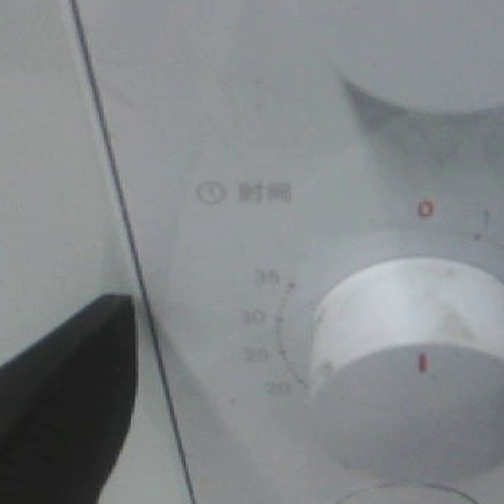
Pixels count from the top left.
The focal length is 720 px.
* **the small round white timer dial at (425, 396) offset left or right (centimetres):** right by 1
